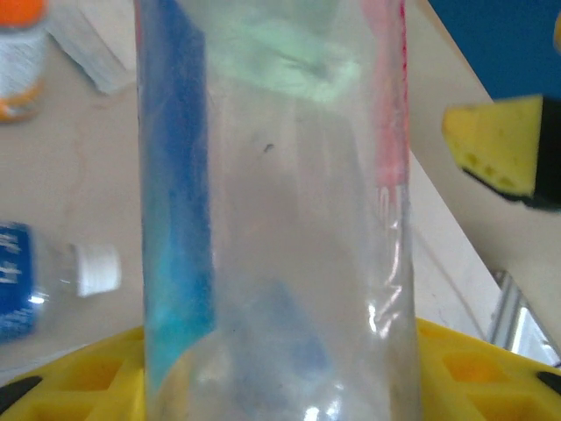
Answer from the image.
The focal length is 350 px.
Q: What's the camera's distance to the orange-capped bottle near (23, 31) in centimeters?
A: Somewhere near 18.2 cm.
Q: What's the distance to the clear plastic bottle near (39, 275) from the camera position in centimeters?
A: Approximately 16.9 cm.
